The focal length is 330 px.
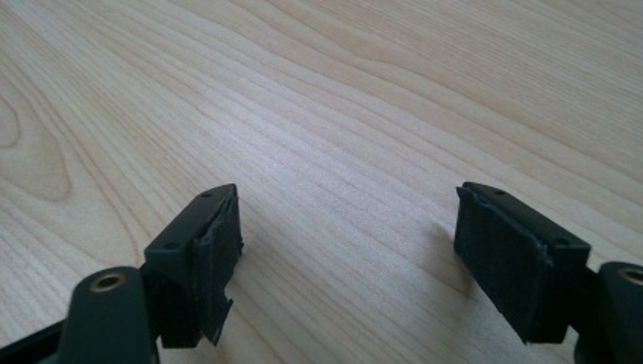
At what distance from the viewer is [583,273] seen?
0.060 metres

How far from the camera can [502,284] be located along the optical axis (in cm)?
7.2

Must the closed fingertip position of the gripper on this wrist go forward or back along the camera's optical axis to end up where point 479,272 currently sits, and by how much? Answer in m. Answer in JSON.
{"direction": "back", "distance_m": 0.032}

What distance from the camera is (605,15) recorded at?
167mm

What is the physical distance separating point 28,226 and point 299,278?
0.302 feet

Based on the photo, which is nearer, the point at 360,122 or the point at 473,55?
the point at 360,122

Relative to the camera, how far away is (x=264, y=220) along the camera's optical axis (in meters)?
0.110

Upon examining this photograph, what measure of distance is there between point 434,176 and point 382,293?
4.7 cm

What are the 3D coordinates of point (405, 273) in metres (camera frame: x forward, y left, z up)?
(0.102, -0.026, -0.028)

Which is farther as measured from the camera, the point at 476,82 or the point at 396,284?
the point at 476,82

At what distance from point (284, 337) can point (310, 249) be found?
27mm

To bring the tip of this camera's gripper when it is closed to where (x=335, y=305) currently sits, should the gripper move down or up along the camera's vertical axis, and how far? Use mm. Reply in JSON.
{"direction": "down", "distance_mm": 30}

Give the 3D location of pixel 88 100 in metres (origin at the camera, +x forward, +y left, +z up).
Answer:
(0.137, 0.097, 0.034)

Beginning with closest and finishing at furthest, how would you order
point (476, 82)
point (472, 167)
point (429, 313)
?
point (429, 313) < point (472, 167) < point (476, 82)

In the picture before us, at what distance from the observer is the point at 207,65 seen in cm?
14.8

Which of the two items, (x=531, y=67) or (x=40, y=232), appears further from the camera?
(x=531, y=67)

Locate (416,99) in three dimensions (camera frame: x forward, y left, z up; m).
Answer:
(0.138, -0.040, 0.035)

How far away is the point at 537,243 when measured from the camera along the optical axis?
0.204ft

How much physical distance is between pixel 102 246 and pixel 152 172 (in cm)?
3.0

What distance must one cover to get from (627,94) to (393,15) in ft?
0.356

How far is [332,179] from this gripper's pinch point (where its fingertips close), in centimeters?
1.0

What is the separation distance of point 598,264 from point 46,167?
19.2 cm

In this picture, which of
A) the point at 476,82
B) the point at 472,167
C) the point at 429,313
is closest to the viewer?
the point at 429,313

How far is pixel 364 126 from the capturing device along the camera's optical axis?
0.131 m

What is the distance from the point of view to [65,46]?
0.154 metres

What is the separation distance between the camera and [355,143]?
12.7cm

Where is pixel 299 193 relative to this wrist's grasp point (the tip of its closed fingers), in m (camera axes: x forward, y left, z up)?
(0.003, 0.016, 0.002)
